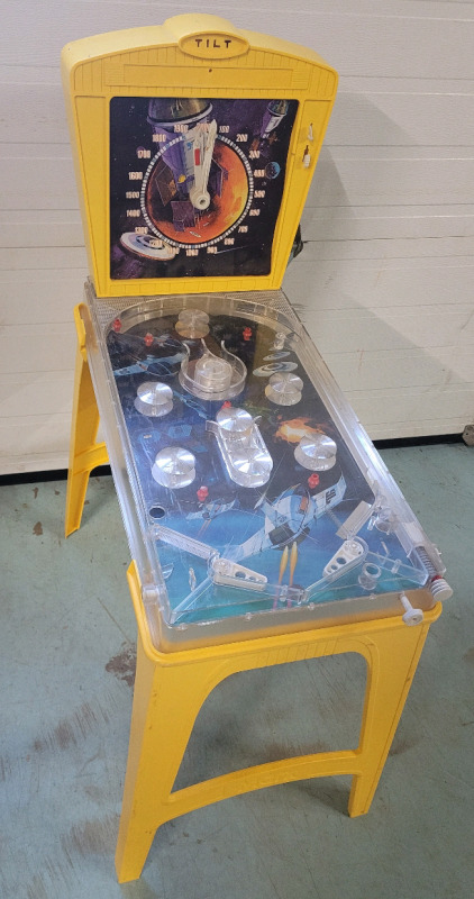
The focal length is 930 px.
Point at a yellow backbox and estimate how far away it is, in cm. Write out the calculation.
Location: (140, 163)
Endpoints: (170, 291), (215, 17)
Span in the image = √((215 − 170)² + (291 − 17)²) = 278 px
Physical span ≈ 43.4 cm
Depth = focal length × physical span ÷ span in the image = 930 × 43.4 ÷ 278 = 145.2 cm
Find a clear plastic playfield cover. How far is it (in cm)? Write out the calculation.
Location: (245, 466)
Endpoints: (90, 288), (363, 611)
Span in the image = √((363 − 90)² + (611 − 288)²) = 423 px
Physical span ≈ 63.0 cm
Depth = focal length × physical span ÷ span in the image = 930 × 63.0 ÷ 423 = 138.5 cm
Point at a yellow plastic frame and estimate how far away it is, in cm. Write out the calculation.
Location: (185, 75)
Endpoints: (78, 183), (313, 53)
Span in the image = √((313 − 78)² + (183 − 53)²) = 269 px
Physical span ≈ 39.7 cm
Depth = focal length × physical span ÷ span in the image = 930 × 39.7 ÷ 269 = 137.3 cm
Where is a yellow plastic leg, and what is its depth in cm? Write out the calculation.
Location: (194, 683)
Endpoints: (127, 766), (439, 614)
Span in the image = √((439 − 127)² + (766 − 614)²) = 347 px
Physical span ≈ 50.2 cm
Depth = focal length × physical span ÷ span in the image = 930 × 50.2 ÷ 347 = 134.5 cm
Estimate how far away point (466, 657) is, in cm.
199.2
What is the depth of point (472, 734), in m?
1.847
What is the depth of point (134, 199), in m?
1.480
